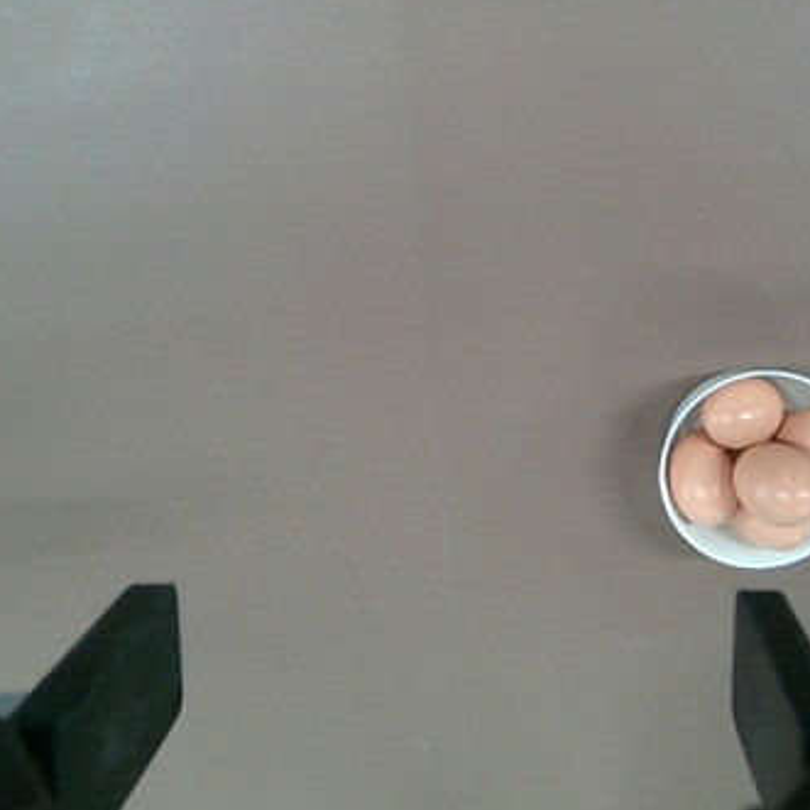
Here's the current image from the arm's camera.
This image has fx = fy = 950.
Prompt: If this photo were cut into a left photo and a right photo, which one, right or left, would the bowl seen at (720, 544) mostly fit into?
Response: Right

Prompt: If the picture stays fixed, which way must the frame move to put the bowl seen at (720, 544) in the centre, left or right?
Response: Right

